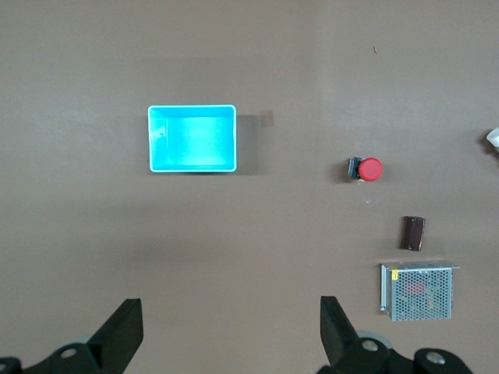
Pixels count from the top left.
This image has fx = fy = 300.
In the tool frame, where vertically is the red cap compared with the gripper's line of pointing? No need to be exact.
3 inches up
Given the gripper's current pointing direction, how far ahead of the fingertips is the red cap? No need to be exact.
13 inches
